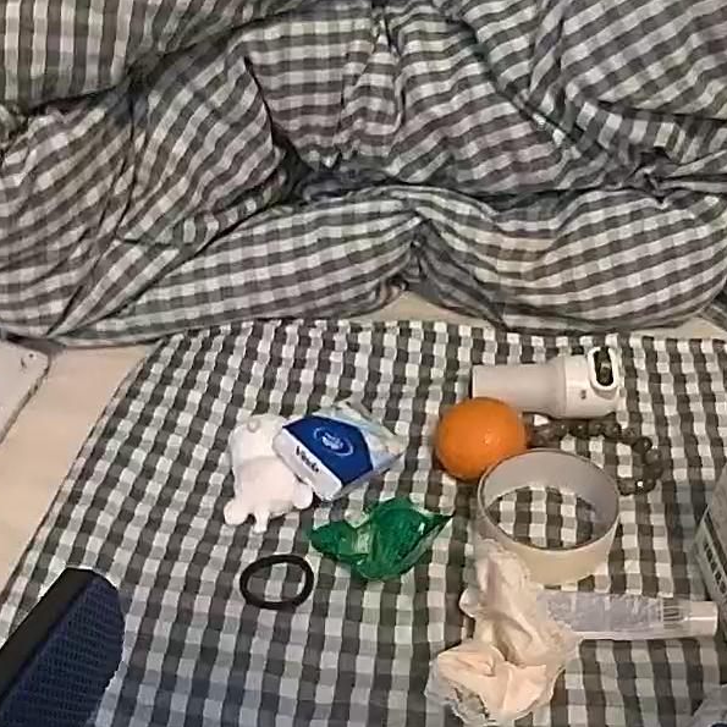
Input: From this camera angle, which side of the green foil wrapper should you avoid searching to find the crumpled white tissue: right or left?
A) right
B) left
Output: B
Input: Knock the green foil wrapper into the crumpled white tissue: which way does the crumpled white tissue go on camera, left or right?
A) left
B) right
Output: B
